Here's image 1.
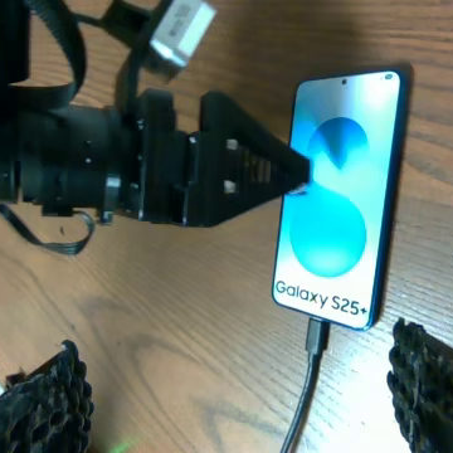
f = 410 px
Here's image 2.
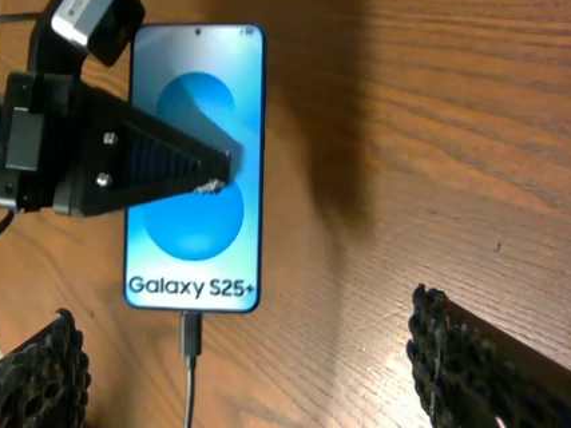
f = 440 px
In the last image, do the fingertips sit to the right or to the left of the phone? Right
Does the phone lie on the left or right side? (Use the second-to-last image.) Right
